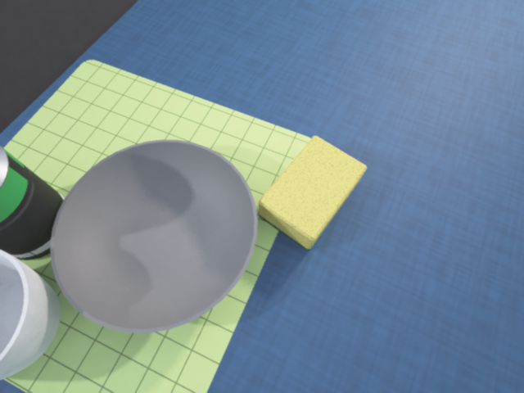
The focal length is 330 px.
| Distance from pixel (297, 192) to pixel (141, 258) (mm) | 167 |
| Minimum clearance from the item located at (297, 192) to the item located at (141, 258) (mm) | 7 |
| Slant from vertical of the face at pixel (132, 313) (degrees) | 43 |
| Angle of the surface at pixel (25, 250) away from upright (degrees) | 0 |
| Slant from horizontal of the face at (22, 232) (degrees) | 90 |
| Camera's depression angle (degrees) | 65 |
